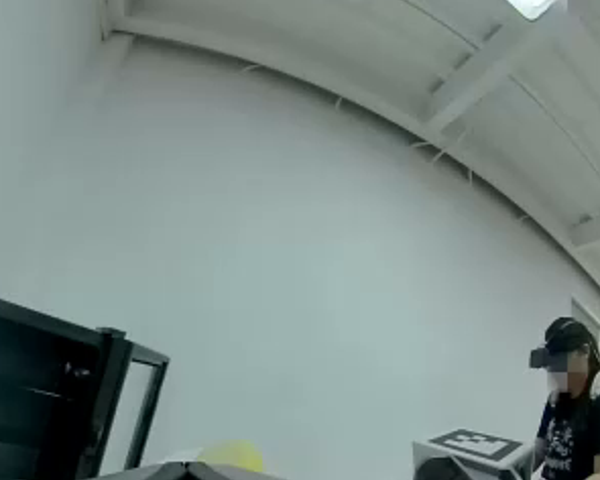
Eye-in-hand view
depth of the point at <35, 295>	36.3in.
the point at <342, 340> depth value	59.0in.
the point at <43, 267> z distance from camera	38.6in.
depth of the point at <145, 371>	31.5in.
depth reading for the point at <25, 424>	19.9in.
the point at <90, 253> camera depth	43.5in.
